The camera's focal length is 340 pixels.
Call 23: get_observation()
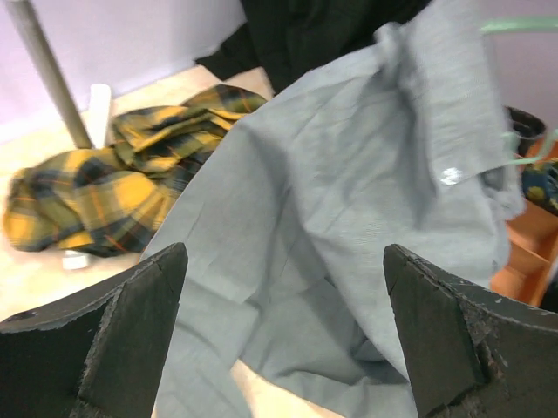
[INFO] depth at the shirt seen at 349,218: 9.3 in
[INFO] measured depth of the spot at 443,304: 3.7 in
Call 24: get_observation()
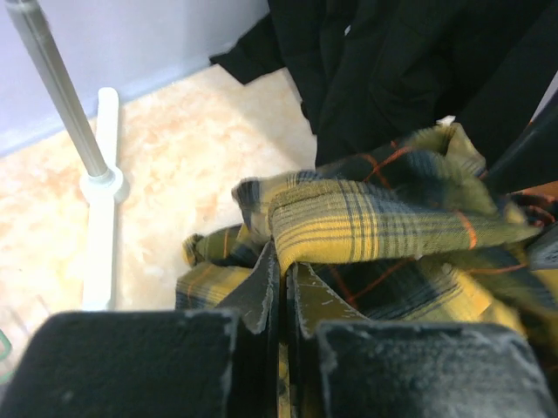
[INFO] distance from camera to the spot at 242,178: 20.3 in
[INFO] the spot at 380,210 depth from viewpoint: 5.0 in
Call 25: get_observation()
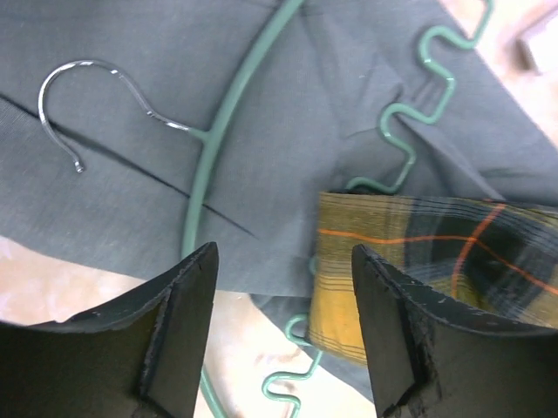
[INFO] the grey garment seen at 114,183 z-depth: 6.8 in
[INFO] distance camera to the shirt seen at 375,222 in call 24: 4.9 in
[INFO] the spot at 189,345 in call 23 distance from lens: 13.4 in
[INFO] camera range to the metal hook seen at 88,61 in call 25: 6.0 in
